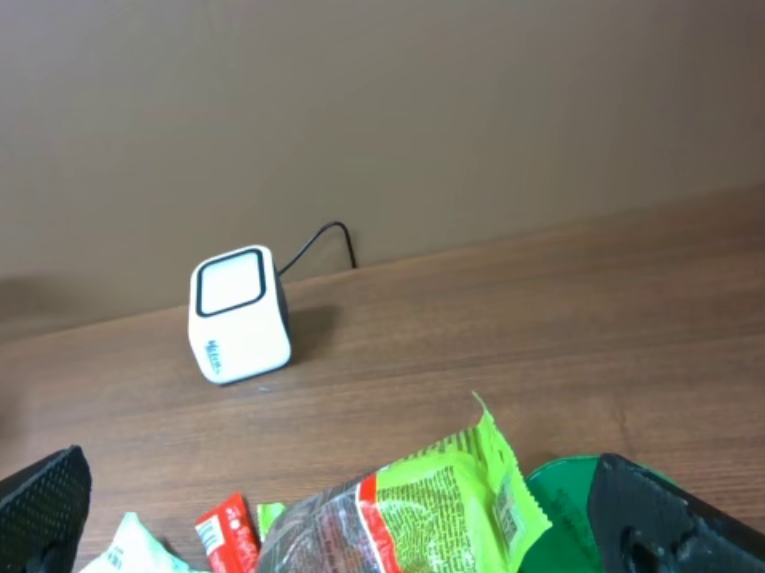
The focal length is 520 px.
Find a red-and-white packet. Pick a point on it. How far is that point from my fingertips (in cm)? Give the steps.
Where the fingertips would meet: pixel (338, 477), depth ≈ 9.5 cm
Red-and-white packet: pixel (224, 528), depth ≈ 33.0 cm
Ahead = object depth - fingertip depth = 33.0 - 9.5 = 23.5 cm
Right of the fingertips ≈ -7.3 cm
Down from the fingertips ≈ 12.0 cm
Distance = √(ahead² + right² + down²) = √(23.5² + (-7.3)² + 12.0²) = 27.4 cm
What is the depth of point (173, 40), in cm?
54.3
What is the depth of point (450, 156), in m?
0.564
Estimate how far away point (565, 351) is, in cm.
39.4
